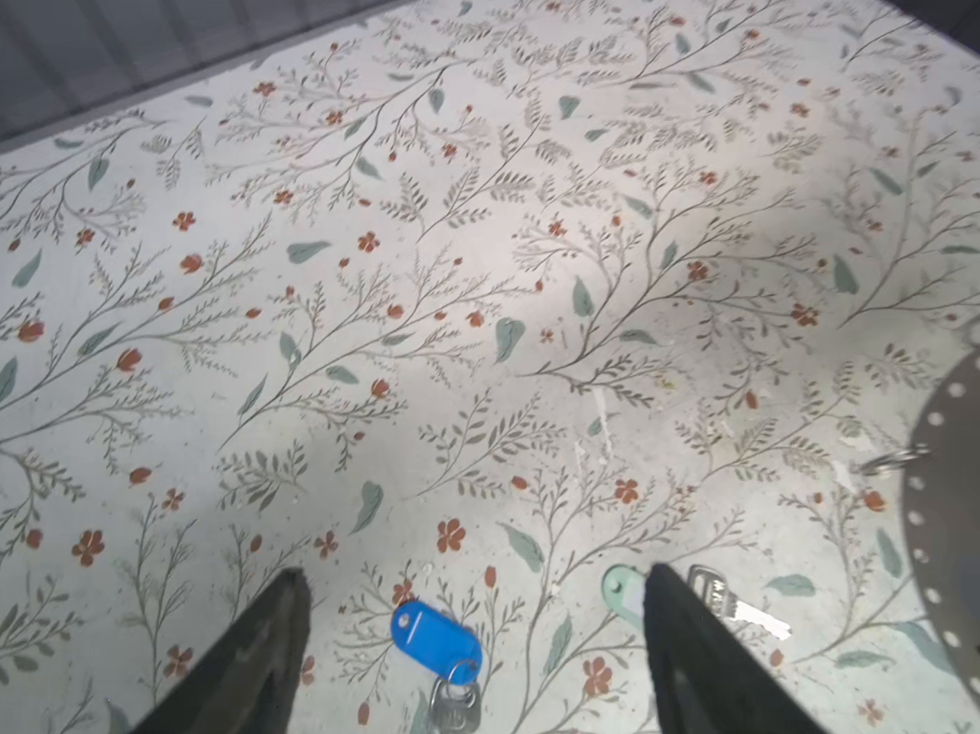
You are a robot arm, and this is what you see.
Operator: If you numbered the whitish-headed key @ (743, 609) and the blue key @ (433, 638) from left to right, which would get number 1: the blue key @ (433, 638) or the whitish-headed key @ (743, 609)?
Robot: The blue key.
Operator: Shifting my gaze from the whitish-headed key @ (743, 609) to the blue key @ (433, 638) in this shot, do my eyes move right or left?
Robot: Left.
